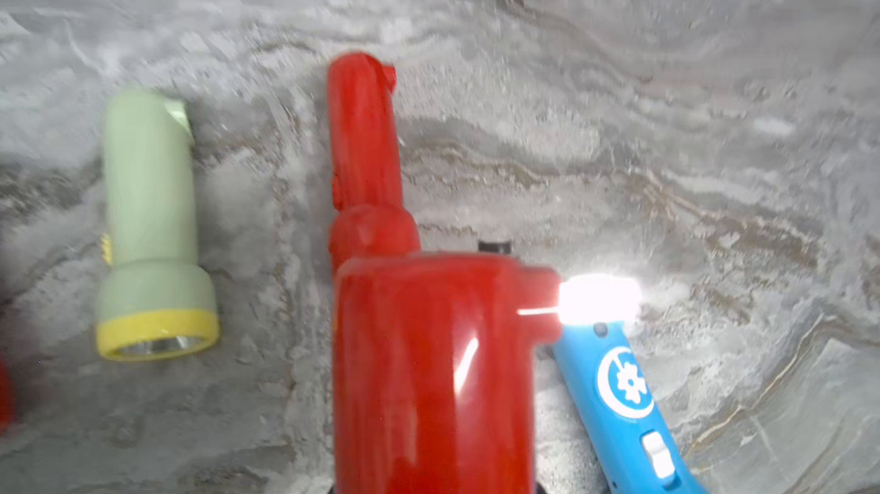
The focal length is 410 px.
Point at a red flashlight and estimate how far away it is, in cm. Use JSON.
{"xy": [434, 437], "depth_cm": 6.2}
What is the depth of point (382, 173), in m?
0.199
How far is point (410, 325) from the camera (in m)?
0.063
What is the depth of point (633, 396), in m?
0.192
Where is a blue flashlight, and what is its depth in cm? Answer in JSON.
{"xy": [638, 437], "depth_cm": 18.7}
